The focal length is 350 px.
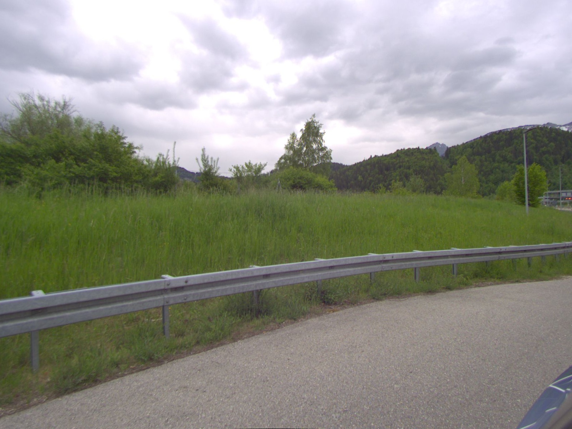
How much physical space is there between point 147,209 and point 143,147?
1056 centimetres

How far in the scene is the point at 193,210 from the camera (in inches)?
365

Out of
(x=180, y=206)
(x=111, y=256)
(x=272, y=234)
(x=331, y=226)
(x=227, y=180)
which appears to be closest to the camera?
(x=111, y=256)

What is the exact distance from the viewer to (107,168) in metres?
11.9

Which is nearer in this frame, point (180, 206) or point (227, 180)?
point (180, 206)

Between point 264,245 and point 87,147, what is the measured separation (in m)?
7.98

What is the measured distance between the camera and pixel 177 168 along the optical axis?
17.5 meters

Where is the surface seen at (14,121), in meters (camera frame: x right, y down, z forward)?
(-9.42, -3.12, 12.00)

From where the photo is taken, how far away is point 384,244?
9834 mm

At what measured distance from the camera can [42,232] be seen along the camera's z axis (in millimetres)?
6285

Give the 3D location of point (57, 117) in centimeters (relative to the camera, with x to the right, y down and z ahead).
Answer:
(-887, -361, 1349)

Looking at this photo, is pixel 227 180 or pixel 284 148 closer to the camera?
pixel 227 180

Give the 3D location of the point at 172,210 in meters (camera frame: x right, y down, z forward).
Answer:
(-2.90, -0.10, 9.00)

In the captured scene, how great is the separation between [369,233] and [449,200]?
23327 mm

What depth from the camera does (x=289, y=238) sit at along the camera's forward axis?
900cm

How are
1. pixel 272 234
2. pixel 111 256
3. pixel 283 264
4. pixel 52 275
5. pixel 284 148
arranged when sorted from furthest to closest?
pixel 284 148 → pixel 272 234 → pixel 283 264 → pixel 111 256 → pixel 52 275

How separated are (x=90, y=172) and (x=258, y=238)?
7.25 meters

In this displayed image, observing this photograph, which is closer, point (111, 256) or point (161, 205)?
point (111, 256)

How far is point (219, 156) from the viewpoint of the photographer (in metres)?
16.9

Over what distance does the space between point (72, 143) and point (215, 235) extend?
24.9 ft

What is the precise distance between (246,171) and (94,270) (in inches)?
508

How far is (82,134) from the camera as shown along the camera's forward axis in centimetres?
1210

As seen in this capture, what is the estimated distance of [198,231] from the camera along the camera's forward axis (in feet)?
26.3
